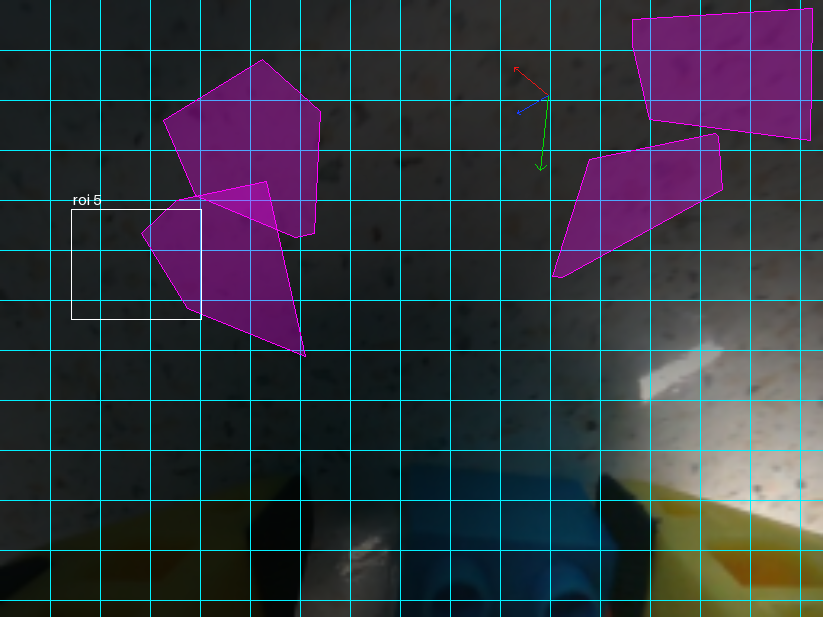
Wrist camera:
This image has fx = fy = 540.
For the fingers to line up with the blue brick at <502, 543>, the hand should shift 0.3 inches to the right.
